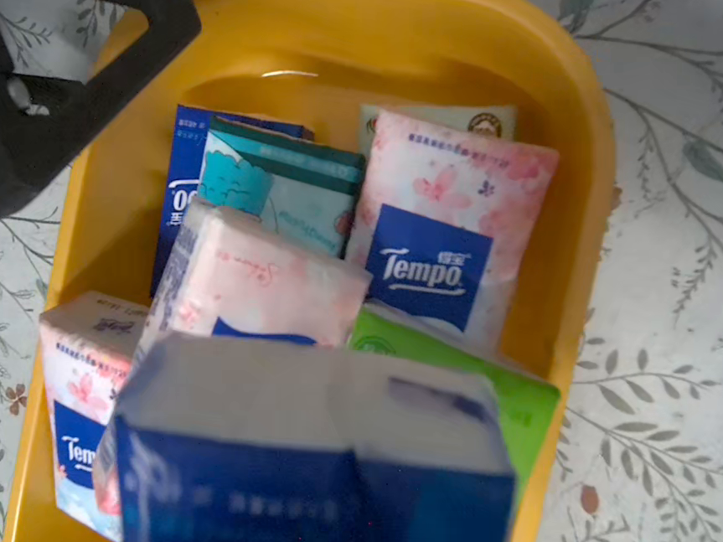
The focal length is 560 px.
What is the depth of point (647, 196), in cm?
19.8
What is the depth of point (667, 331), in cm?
19.6
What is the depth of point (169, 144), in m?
0.205
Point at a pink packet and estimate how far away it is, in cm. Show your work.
Location: (454, 188)
Edges: (360, 195), (525, 250)
Size in the image = √((525 - 360)² + (250 - 195)²) = 174 px
Actual size ≈ 4.8 cm
Distance from the camera = focal length · actual size / size in the image = 560 · 4.8 / 174 = 15.4 cm
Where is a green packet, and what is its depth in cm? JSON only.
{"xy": [387, 332], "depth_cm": 14.4}
